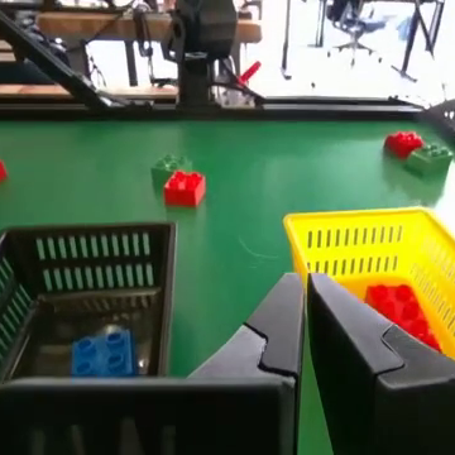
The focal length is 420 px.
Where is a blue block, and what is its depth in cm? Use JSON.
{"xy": [104, 359], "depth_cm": 22.3}
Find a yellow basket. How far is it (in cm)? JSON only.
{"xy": [387, 247], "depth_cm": 31.1}
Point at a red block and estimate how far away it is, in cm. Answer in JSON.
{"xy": [185, 187], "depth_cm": 39.6}
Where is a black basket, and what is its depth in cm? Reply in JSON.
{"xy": [67, 282], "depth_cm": 28.5}
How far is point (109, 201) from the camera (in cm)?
40.3
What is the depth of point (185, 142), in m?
0.536
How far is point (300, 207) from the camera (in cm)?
41.1
